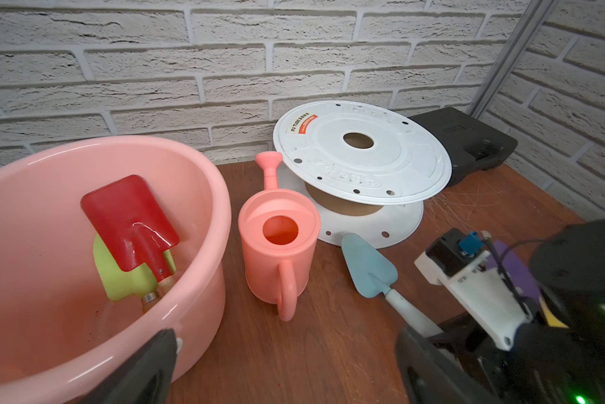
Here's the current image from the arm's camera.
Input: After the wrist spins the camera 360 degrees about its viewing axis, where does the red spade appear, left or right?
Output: left
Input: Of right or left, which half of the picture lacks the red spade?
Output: right
